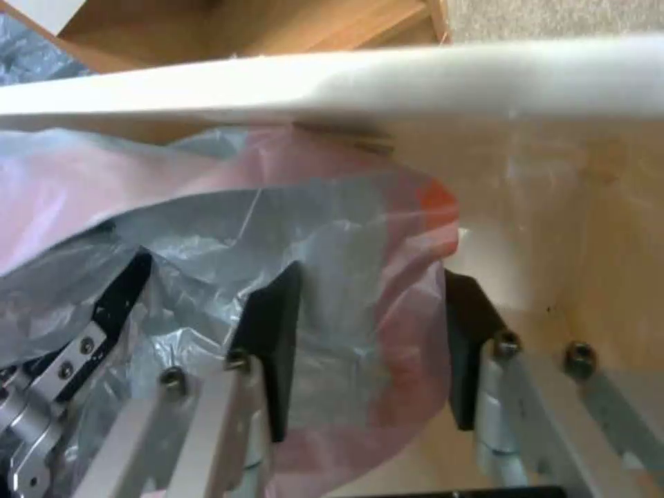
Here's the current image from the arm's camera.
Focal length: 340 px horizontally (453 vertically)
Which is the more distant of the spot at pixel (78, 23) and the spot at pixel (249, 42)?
spot at pixel (249, 42)
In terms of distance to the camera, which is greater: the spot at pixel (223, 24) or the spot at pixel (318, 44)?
spot at pixel (223, 24)
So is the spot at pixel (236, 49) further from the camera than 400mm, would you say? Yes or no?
yes
